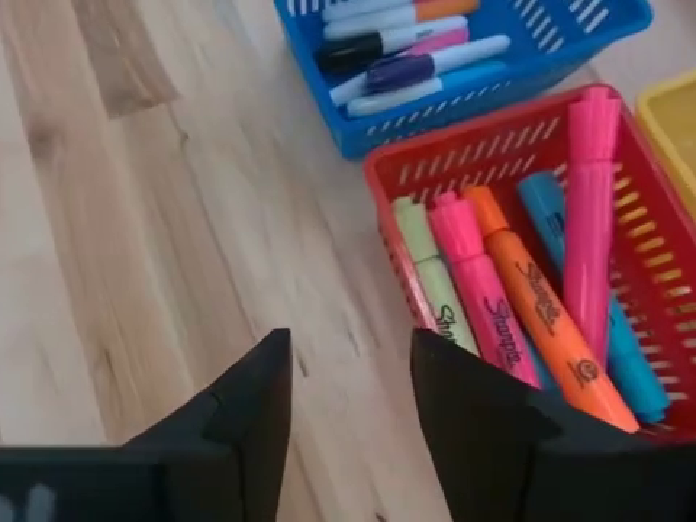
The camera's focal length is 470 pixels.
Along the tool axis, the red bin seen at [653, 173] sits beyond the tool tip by 91mm.
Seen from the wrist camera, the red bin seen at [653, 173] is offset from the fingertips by 127mm to the right.
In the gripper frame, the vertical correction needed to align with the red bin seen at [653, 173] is 24mm up.
